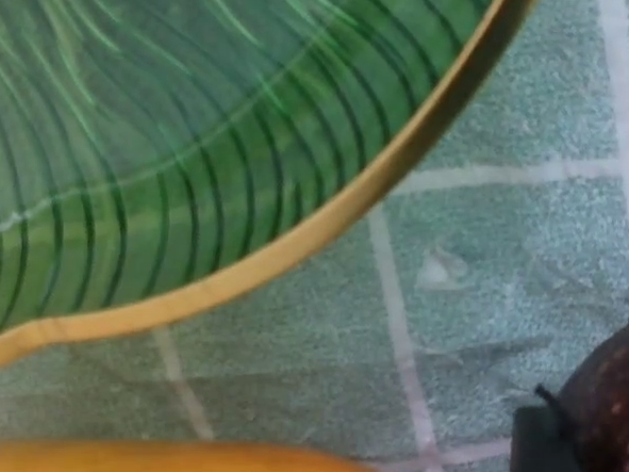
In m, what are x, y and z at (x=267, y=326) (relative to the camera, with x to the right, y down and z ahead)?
(-0.008, 0.015, 0.161)

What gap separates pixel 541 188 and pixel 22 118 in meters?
0.077

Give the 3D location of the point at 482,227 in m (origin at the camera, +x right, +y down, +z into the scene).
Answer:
(0.025, -0.001, 0.143)

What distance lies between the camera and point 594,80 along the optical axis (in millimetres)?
131

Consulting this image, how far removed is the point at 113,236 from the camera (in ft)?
0.443

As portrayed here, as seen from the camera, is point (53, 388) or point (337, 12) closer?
point (337, 12)

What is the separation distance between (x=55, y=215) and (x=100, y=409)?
0.047 meters

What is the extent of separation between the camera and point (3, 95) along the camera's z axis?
151 millimetres

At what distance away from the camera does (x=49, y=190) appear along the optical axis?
0.144 metres

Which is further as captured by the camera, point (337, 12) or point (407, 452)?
point (407, 452)

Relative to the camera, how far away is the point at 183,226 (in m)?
0.129

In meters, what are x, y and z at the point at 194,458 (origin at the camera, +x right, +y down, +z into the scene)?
(-0.017, 0.031, 0.137)

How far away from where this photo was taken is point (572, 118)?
13.4 centimetres

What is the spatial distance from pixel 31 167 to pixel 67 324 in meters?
0.030

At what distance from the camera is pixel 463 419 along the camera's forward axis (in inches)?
6.13

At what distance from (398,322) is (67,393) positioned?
2.48 inches

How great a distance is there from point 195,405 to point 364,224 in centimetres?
4.7

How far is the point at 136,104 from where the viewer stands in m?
0.141

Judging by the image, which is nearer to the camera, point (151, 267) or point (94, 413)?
point (151, 267)

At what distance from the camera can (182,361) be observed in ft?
0.552
